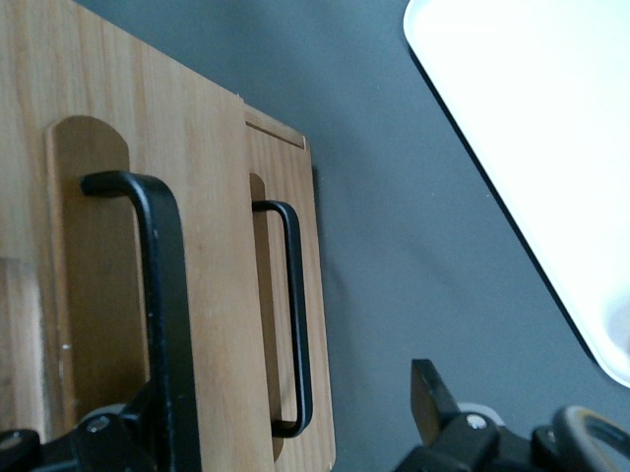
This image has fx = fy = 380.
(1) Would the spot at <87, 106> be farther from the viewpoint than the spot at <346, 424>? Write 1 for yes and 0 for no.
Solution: 0
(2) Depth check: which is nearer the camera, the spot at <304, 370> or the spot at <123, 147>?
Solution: the spot at <123, 147>
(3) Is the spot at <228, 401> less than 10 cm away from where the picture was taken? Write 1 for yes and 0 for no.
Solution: 0
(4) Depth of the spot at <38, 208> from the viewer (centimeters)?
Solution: 12.9 cm
